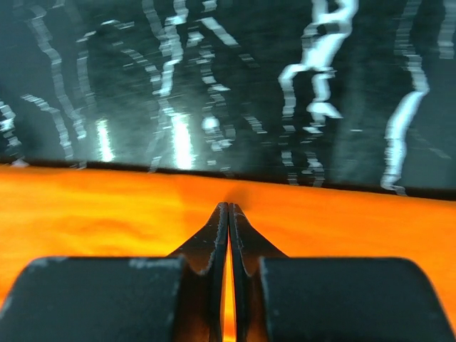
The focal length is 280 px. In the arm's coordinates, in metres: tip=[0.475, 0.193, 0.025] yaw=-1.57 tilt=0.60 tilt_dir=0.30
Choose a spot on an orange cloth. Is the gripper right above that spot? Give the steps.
Orange cloth: at (59, 211)
Spot straight below the gripper: (232, 201)
Offset right in the picture ≈ -0.109 m
Offset up in the picture ≈ -0.011 m
Picture right, in the arm's axes = (cos(yaw), sin(yaw)) = (cos(-1.57), sin(-1.57)) = (0.001, -1.000)
Picture up, in the arm's axes = (-sin(yaw), cos(yaw)) = (1.000, 0.001)
Move = offset right × picture right + offset up × picture up = -0.109 × (0.001, -1.000) + (-0.011) × (1.000, 0.001) = (-0.011, 0.109) m
New position = tip + move = (0.475, 0.193) + (-0.011, 0.109) = (0.464, 0.302) m
Distance to move = √((-0.011)² + 0.109²) = 0.110 m
Lined up (within 0.02 m)? 0.110 ≥ 0.02, so no
